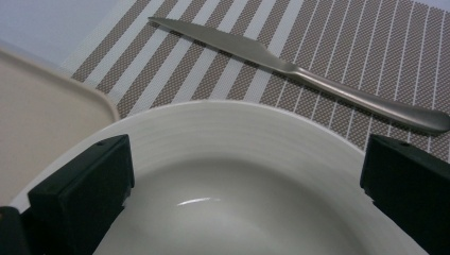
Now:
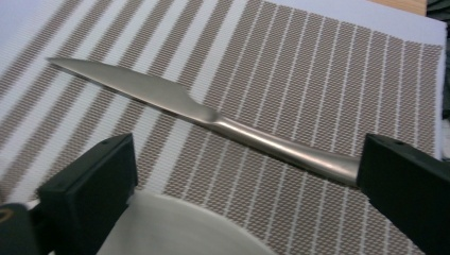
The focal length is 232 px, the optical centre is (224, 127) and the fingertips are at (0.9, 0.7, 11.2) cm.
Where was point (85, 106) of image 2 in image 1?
[180, 56]
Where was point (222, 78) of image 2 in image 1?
[295, 37]
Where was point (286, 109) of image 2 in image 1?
[352, 64]
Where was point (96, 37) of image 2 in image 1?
[187, 2]
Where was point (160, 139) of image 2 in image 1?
[244, 84]
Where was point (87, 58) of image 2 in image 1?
[179, 18]
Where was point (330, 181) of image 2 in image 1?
[393, 126]
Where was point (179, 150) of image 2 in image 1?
[261, 92]
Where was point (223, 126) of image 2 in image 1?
[299, 75]
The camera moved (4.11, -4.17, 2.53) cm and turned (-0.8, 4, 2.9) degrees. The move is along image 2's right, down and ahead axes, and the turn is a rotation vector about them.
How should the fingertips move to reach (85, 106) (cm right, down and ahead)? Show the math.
Same point in image 1: (180, 56)
Lens distortion: small
With the camera's turn undone = (180, 56) rotated by (0.8, -4, -2.9) degrees = (159, 54)
Parallax in x = 159 - 85 = 74 px
Pixels from centre = 159 - 224 = -65 px
Depth = (focal length * move right - pixels from centre * move ahead) / parallax = (232 * 4.11 - (-65) * 2.53) / 74 = (953.52 - (-164.45)) / 74 = 1117.97 / 74 = 15.1 cm
Right of the camera ~ -9.2 cm
Down from the camera ~ -1.3 cm
From the fingertips = (right, down, depth) - fingertips = (-9.2, -1.3, 15.1) - (0.9, 0.7, 11.2) = (-10.1, -2.0, 3.9) cm
Between the fingers? no
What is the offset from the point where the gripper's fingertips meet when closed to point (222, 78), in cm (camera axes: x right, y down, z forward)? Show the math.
Same point in image 1: (295, 37)
Lens distortion: small
With the camera's turn undone = (295, 37) rotated by (0.8, -4, -2.9) degrees = (273, 32)
Parallax in x = 273 - 222 = 51 px
Pixels from centre = 273 - 224 = 49 px
Depth = (focal length * move right - pixels from centre * move ahead) / parallax = (232 * 4.11 - 49 * 2.53) / 51 = (953.52 - 123.97) / 51 = 829.55 / 51 = 16.3 cm
Right of the camera = (x - centre x) * depth / focal length = (222 - 224) * 16.3 / 232 = -0.1 cm
Down from the camera = (y - centre y) * depth / focal length = (78 - 127) * 16.3 / 232 = -3.4 cm
From the fingertips = (right, down, depth) - fingertips = (-0.1, -3.4, 16.3) - (0.9, 0.7, 11.2) = (-1.0, -4.1, 5.1) cm
Between the fingers? no
